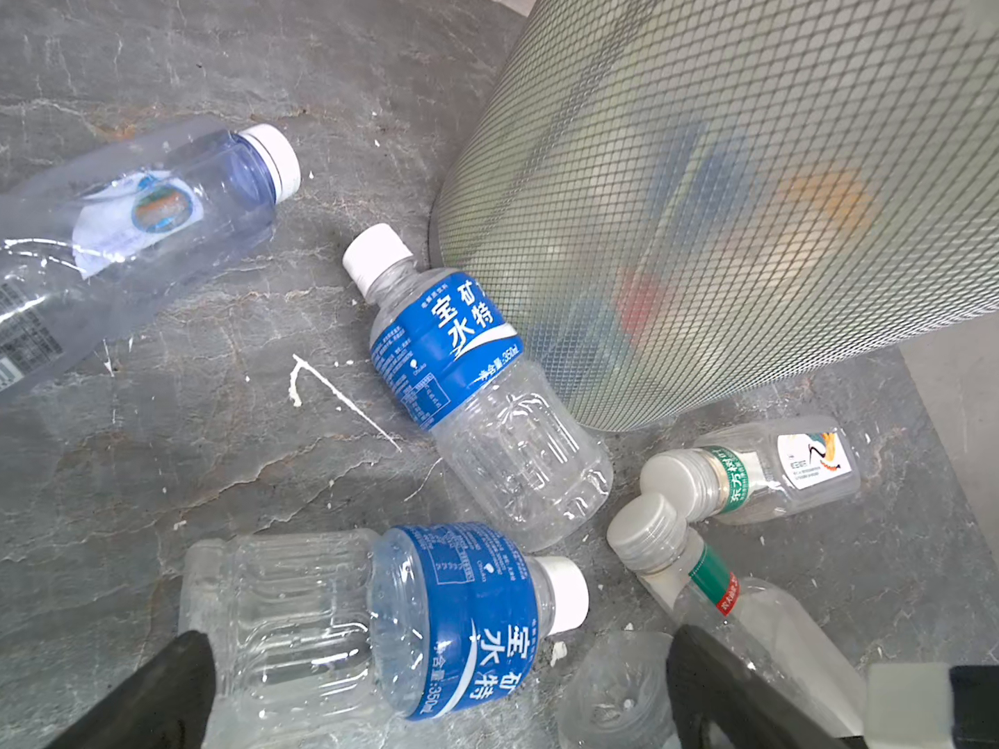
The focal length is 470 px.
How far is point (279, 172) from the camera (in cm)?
22.1
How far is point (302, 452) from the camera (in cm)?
21.9
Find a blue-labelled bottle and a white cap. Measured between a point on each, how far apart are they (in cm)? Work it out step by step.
Blue-labelled bottle: at (473, 392), depth ≈ 20.5 cm
White cap: at (265, 137), depth ≈ 21.8 cm
Offset across the image ≈ 14.7 cm
Depth offset = 21.8 - 20.5 = 1.3 cm
Distance = √(offset across the image² + depth offset²) = √(14.7² + 1.3²) = 14.8 cm
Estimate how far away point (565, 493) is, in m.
0.204
